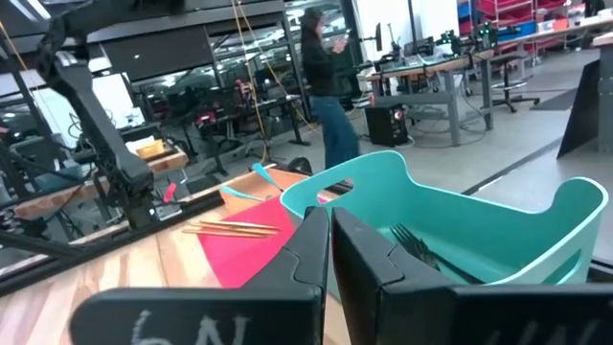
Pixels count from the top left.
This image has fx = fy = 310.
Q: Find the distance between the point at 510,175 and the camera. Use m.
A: 2.24 meters.
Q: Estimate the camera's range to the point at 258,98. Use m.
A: 4.22 meters.
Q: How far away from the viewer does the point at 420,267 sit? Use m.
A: 0.07 meters.
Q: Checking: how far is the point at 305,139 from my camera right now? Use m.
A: 4.38 meters.
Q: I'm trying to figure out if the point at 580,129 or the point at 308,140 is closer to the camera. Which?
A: The point at 580,129.
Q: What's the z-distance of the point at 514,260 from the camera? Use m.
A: 0.30 meters.
